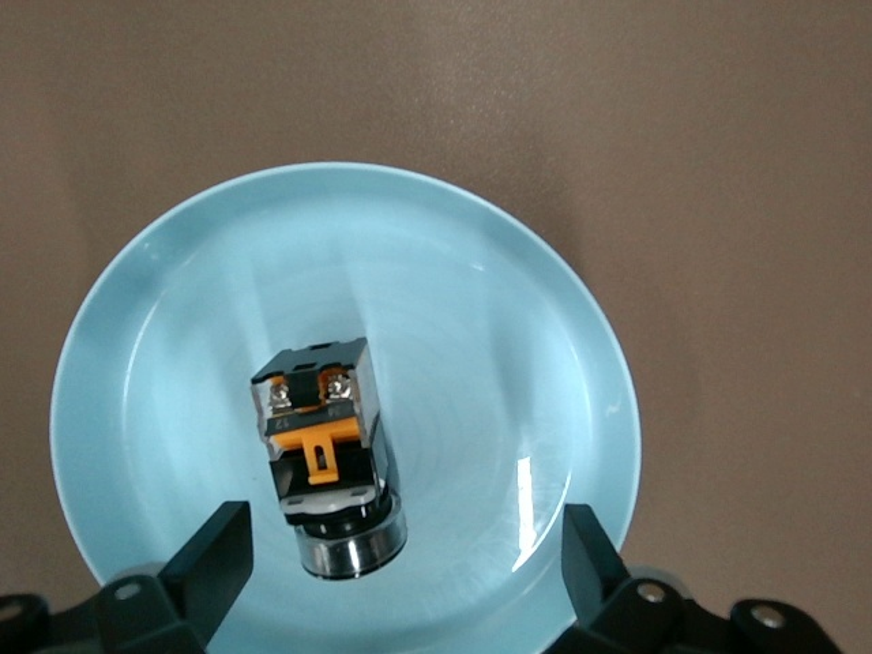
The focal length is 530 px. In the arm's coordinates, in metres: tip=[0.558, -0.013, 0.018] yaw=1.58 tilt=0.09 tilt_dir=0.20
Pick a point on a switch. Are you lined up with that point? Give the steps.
Switch: at (324, 457)
Where the gripper would land: (408, 521)
Offset right in the picture ≈ -0.022 m
Offset up in the picture ≈ 0.029 m
Picture right, in the arm's axes = (cos(yaw), sin(yaw)) = (cos(1.58), sin(1.58)) = (-0.009, 1.000)
Picture up, in the arm's axes = (-sin(yaw), cos(yaw)) = (-1.000, -0.009)
Move = offset right · picture right + offset up · picture up = -0.022 · (-0.009, 1.000) + 0.029 · (-1.000, -0.009) = (-0.029, -0.022) m
New position = tip + move = (0.558, -0.013) + (-0.029, -0.022) = (0.529, -0.035) m
Length of the move = √((-0.029)² + (-0.022)²) = 0.036 m
Lined up (within 0.02 m)? 0.036 ≥ 0.02, so no
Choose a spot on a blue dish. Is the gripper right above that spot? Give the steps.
Blue dish: at (476, 300)
Where the gripper would land: (408, 521)
Offset right in the picture ≈ 0.024 m
Offset up in the picture ≈ 0.070 m
Picture right, in the arm's axes = (cos(yaw), sin(yaw)) = (cos(1.58), sin(1.58)) = (-0.009, 1.000)
Picture up, in the arm's axes = (-sin(yaw), cos(yaw)) = (-1.000, -0.009)
Move = offset right · picture right + offset up · picture up = 0.024 · (-0.009, 1.000) + 0.070 · (-1.000, -0.009) = (-0.070, 0.023) m
New position = tip + move = (0.558, -0.013) + (-0.070, 0.023) = (0.488, 0.010) m
Length of the move = √((-0.070)² + 0.023²) = 0.074 m
Lined up (within 0.02 m)? 0.074 ≥ 0.02, so no
